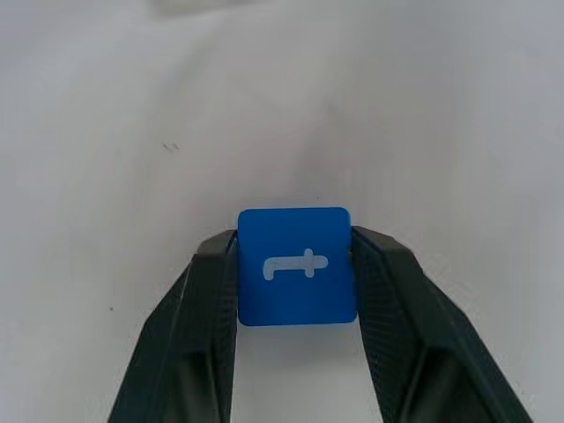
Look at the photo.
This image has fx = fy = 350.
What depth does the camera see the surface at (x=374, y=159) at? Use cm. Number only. 12.1
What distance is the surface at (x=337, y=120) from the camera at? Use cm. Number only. 12.5
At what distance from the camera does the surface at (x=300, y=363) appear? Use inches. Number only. 3.9
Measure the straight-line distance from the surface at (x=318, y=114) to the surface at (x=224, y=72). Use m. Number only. 0.039
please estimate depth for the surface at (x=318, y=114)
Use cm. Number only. 12.6
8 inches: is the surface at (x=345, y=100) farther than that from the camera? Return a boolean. False
